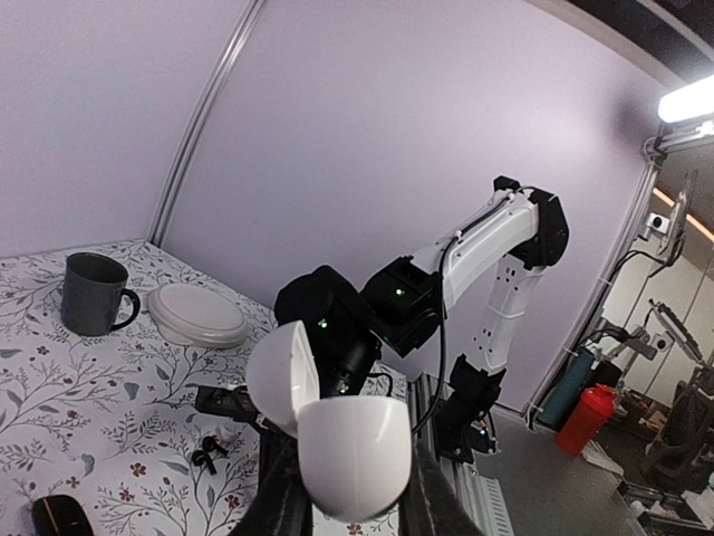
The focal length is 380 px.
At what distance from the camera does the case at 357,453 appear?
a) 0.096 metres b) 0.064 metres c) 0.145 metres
b

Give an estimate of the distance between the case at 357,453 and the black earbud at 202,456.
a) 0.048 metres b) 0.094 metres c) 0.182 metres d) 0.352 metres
d

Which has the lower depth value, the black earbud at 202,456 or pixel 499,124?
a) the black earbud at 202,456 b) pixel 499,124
a

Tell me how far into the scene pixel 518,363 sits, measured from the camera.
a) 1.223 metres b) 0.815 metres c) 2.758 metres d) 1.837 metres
b

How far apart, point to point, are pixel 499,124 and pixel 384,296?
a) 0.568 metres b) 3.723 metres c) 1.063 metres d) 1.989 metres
a

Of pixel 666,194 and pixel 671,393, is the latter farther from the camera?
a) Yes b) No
a

